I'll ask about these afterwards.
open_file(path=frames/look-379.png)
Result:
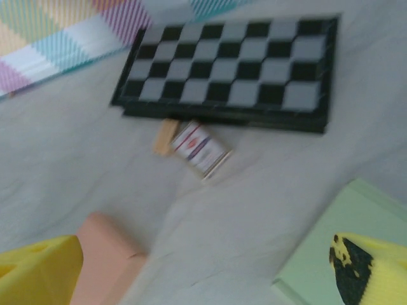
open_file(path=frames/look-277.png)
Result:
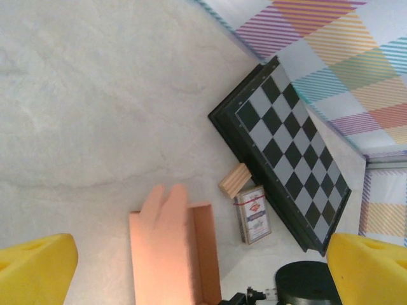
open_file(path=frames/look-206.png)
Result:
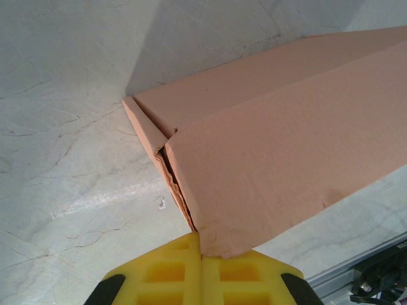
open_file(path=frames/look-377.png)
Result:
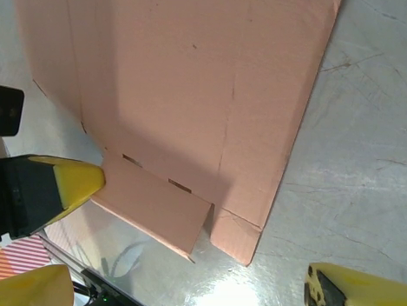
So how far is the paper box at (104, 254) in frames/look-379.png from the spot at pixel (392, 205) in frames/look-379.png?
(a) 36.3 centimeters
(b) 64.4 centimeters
(a) 36.3 centimeters
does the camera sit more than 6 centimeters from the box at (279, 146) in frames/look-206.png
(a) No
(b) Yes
(b) Yes
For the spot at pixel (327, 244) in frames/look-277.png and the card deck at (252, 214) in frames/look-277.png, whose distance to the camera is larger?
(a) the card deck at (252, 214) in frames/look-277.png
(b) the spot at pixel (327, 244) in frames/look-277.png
(b) the spot at pixel (327, 244) in frames/look-277.png
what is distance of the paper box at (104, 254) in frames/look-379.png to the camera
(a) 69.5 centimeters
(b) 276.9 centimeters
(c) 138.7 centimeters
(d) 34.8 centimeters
(d) 34.8 centimeters
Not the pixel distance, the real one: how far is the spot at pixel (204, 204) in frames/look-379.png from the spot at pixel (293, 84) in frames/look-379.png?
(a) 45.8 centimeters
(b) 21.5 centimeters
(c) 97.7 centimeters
(b) 21.5 centimeters
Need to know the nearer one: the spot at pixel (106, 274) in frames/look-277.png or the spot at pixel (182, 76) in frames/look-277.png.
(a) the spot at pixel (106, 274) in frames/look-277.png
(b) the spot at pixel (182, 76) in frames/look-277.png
(a) the spot at pixel (106, 274) in frames/look-277.png
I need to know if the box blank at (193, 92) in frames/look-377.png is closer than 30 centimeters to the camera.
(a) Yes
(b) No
(a) Yes
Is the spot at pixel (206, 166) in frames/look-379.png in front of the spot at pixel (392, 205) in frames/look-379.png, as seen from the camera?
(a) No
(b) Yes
(a) No
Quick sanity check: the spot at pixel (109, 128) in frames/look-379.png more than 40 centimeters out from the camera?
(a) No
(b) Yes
(b) Yes
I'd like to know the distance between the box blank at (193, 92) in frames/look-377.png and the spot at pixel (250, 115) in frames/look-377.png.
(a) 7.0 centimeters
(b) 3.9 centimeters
(b) 3.9 centimeters
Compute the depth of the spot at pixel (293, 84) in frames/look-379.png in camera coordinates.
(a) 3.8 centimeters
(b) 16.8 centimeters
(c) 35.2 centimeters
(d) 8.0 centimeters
(c) 35.2 centimeters
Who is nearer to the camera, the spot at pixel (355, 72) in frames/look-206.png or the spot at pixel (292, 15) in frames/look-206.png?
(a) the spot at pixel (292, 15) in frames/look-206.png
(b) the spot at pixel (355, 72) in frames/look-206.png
(b) the spot at pixel (355, 72) in frames/look-206.png
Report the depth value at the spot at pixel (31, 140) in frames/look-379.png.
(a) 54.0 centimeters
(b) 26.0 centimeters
(a) 54.0 centimeters
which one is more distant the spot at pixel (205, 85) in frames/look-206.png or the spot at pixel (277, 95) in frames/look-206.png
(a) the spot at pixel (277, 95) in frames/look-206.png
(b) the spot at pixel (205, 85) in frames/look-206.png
(b) the spot at pixel (205, 85) in frames/look-206.png
